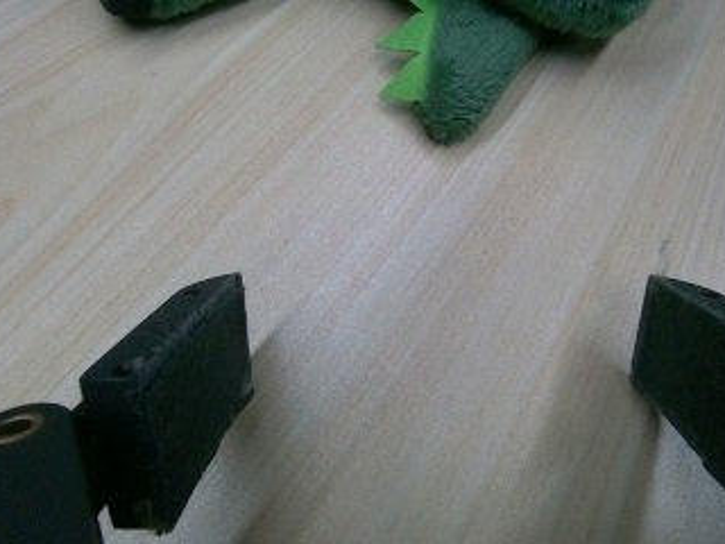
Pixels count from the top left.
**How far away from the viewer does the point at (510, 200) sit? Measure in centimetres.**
Roughly 12.2 cm from the viewpoint.

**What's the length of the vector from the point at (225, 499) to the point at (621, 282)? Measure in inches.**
roughly 3.8 in

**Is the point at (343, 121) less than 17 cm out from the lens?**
yes

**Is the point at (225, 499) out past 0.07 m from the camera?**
yes

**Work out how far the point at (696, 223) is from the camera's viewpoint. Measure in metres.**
About 0.115 m from the camera.

